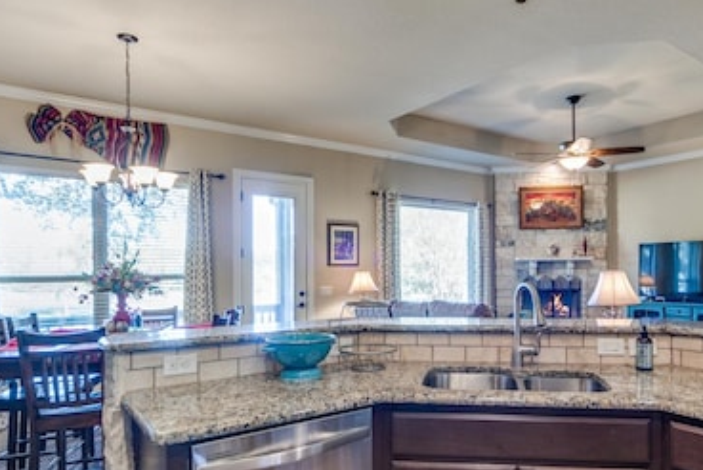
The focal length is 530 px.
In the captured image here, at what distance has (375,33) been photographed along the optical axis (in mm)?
3544

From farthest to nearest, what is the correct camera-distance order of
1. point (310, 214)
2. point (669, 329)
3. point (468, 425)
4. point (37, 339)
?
1. point (310, 214)
2. point (37, 339)
3. point (669, 329)
4. point (468, 425)

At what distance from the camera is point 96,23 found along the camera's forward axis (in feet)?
12.0

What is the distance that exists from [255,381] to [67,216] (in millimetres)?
3650

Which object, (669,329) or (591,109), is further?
(591,109)

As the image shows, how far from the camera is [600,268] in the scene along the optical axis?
6958 millimetres

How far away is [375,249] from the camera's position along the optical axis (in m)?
6.62

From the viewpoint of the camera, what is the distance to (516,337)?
2178mm

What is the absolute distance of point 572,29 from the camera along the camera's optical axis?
3.29 meters

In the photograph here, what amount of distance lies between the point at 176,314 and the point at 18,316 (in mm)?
1426

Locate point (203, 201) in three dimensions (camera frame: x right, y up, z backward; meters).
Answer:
(-1.41, 0.31, -5.56)

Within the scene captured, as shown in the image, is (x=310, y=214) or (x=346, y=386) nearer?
(x=346, y=386)

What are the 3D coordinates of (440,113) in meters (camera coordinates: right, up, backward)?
(1.05, 1.38, -6.04)

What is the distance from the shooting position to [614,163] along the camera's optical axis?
699 cm

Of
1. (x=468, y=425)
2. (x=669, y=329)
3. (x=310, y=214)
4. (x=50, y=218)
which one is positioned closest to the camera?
(x=468, y=425)

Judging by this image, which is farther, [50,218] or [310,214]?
[310,214]

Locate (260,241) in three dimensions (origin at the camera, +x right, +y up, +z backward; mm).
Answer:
(-944, -92, -6010)

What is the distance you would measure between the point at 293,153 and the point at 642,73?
12.2 feet

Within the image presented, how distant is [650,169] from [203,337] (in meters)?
6.69

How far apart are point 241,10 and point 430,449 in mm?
2749

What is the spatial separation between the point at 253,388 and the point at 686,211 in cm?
643

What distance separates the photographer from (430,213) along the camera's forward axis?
7.18 m

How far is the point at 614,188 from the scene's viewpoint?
7123mm
